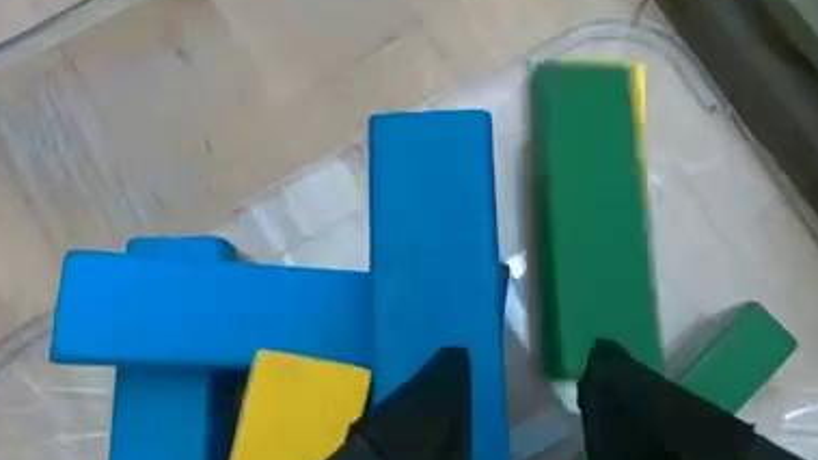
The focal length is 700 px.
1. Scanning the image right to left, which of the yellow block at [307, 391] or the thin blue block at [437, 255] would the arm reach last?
the yellow block
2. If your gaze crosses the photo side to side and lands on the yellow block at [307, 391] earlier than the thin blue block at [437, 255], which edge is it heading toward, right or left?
right
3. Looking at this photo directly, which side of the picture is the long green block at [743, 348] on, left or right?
right
